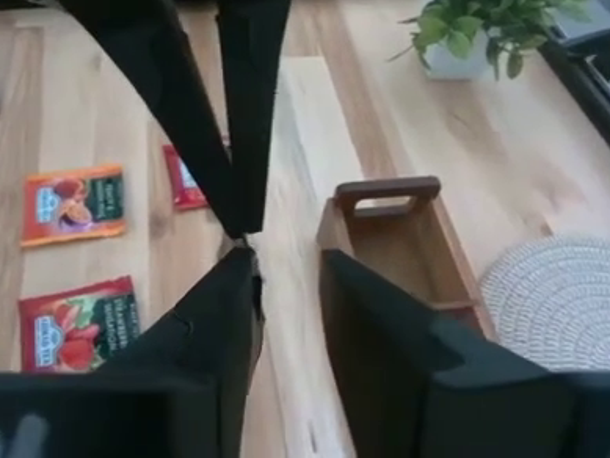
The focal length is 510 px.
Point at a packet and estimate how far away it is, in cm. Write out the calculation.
Location: (80, 322)
Edges: (21, 343), (137, 316)
Size in the image = √((137 - 21)² + (343 - 316)²) = 119 px
Real size ≈ 7.5 cm
Distance from the camera = focal length × real size / size in the image = 510 × 7.5 / 119 = 32.1 cm
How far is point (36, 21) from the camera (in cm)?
53.1
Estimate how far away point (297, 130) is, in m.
0.447
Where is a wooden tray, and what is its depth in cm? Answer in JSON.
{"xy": [397, 236], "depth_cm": 36.6}
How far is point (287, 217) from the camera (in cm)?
39.3
